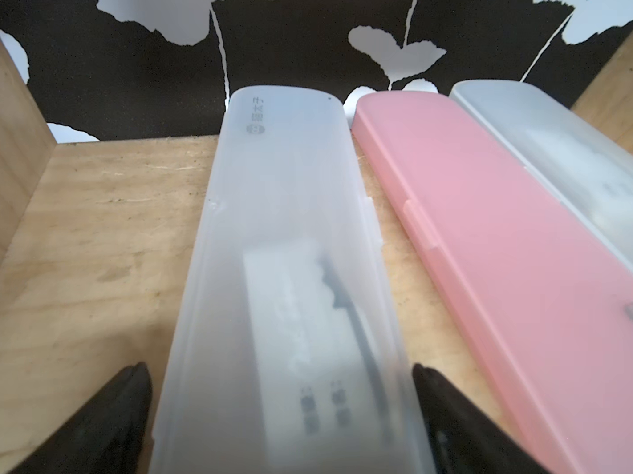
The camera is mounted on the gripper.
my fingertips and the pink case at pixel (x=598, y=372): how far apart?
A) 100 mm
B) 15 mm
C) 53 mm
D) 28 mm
A
